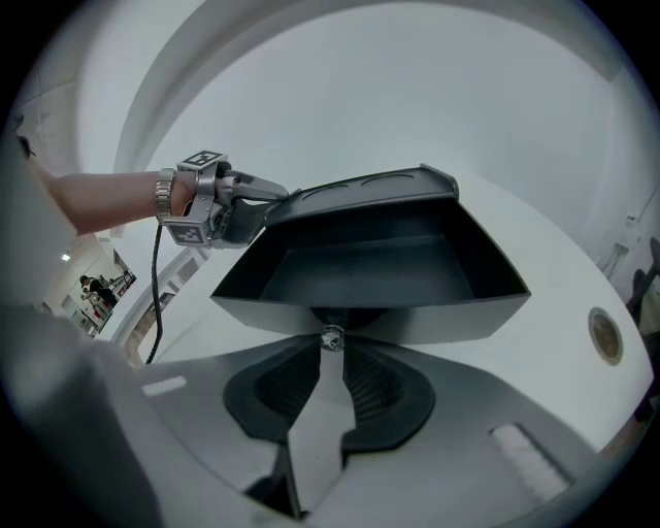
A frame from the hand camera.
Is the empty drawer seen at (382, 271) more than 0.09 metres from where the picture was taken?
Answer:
Yes
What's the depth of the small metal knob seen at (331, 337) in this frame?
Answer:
10.2 centimetres
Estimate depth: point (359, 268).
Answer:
18.0 centimetres
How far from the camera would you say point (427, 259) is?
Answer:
16.3 centimetres
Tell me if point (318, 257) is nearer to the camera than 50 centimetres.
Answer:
Yes
